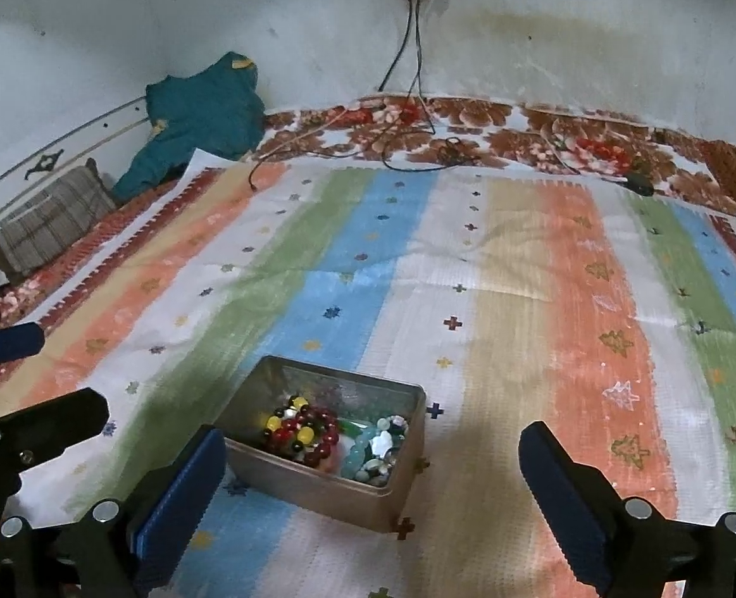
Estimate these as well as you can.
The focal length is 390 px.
Operator: What distance separates the surface at <81, 464> from the camera?
Robot: 29.9 cm
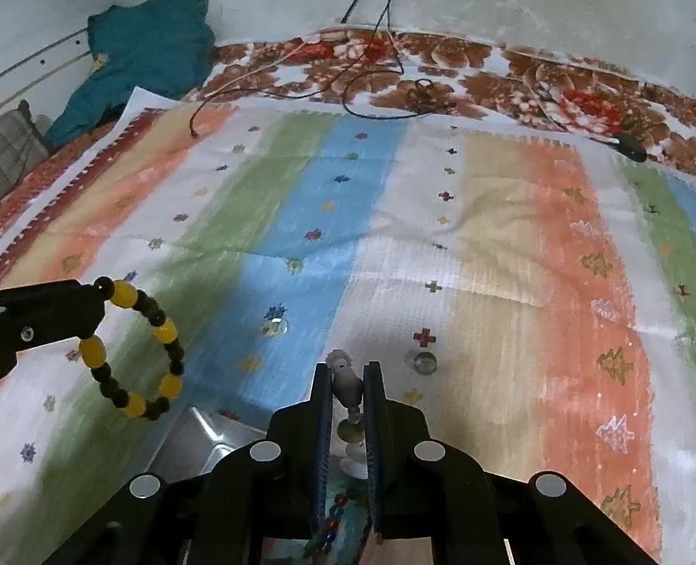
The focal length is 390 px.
Operator: What distance separates the surface at <109, 465> from the camera?
Robot: 25.2 cm
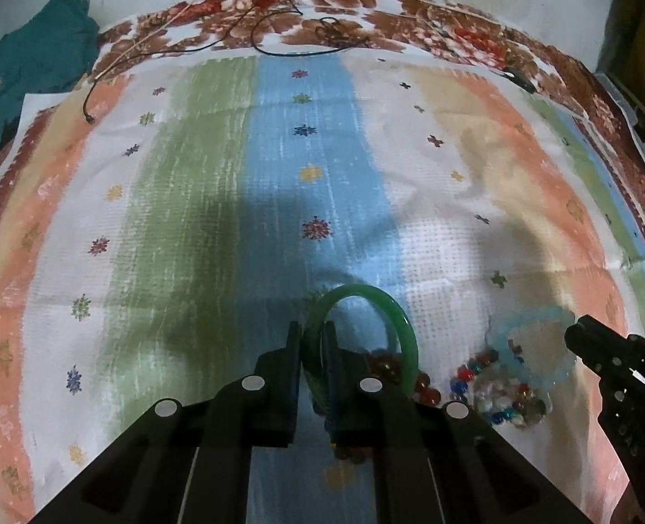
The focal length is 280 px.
Operator: What distance separates the surface at <416, 78> from the camera?
Robot: 33.9 cm
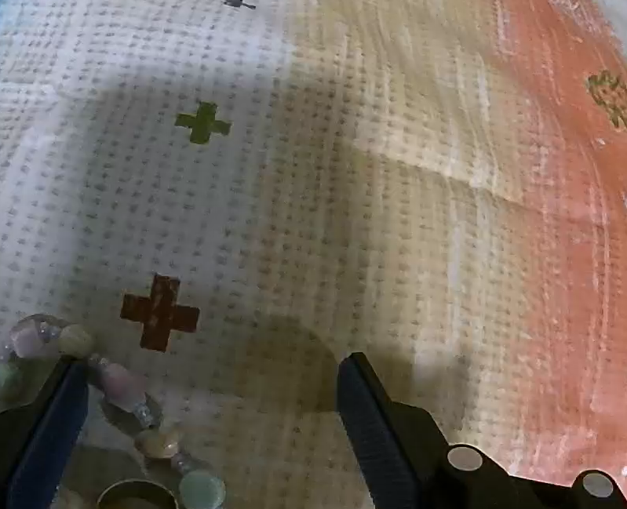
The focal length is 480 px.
Operator: What distance separates the surface at <129, 168> from the camera?
Robot: 13.0 cm
